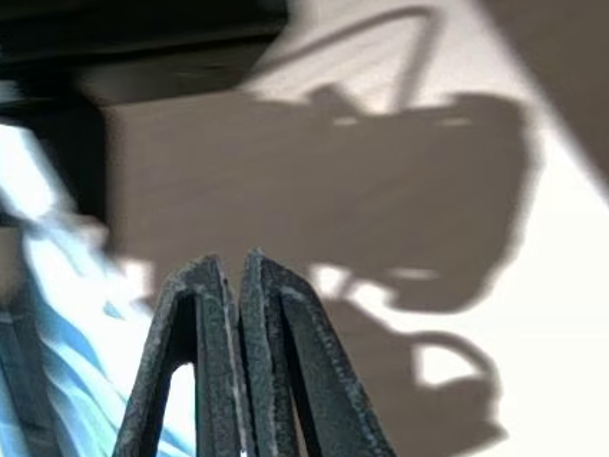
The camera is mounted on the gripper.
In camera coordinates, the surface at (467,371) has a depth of 30.1 cm.
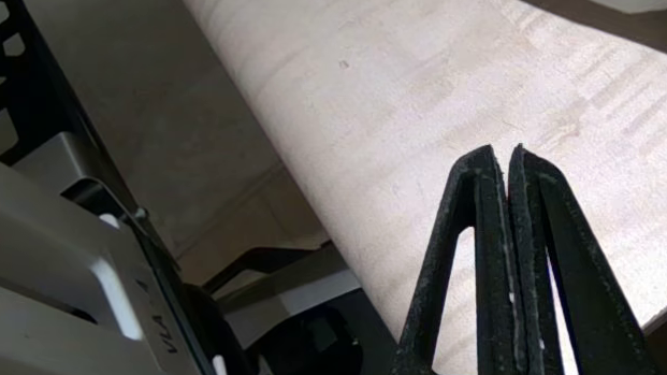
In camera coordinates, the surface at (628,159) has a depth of 27.4 cm.
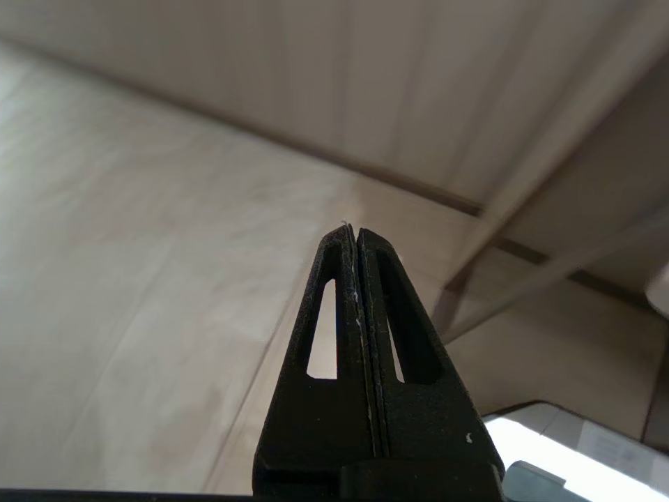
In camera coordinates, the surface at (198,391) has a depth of 92.9 cm.
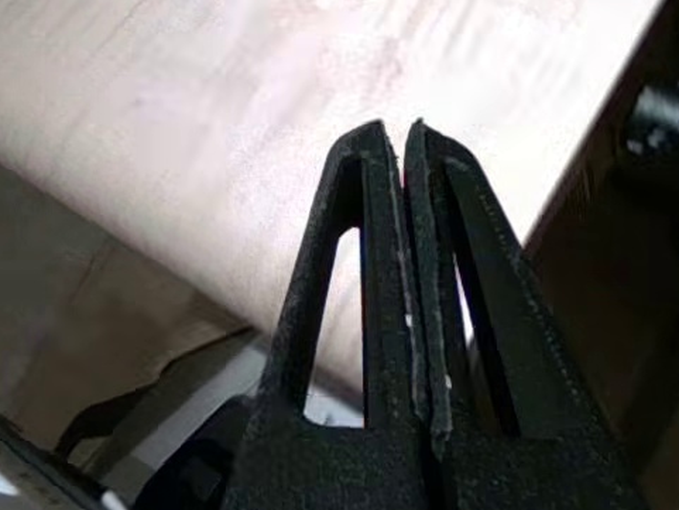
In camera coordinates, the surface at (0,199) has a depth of 146.3 cm.
